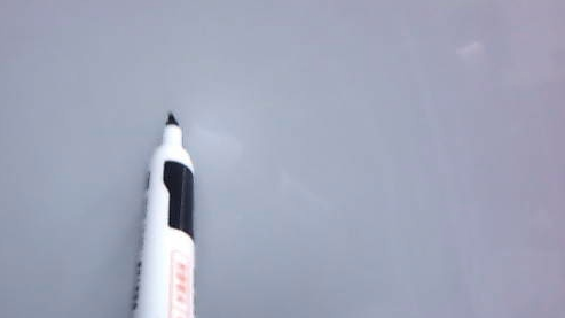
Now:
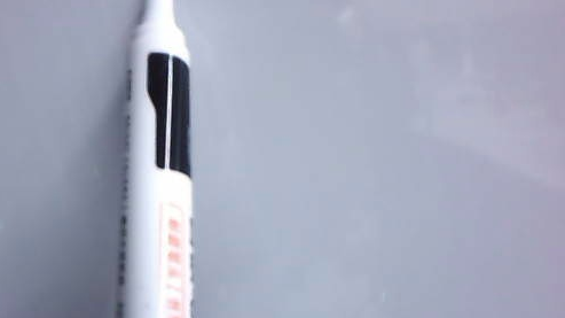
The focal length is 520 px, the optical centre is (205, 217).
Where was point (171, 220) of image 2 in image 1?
moved
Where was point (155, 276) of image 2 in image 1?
moved
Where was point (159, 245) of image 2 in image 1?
moved
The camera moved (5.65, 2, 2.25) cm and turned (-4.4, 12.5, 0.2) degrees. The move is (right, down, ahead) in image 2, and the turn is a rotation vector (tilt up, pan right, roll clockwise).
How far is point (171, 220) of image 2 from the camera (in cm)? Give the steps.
In image 1: it moved, so can't triangulate
Depth ≈ 9.9 cm
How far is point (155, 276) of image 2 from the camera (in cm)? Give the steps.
In image 1: it moved, so can't triangulate
Depth ≈ 9.5 cm
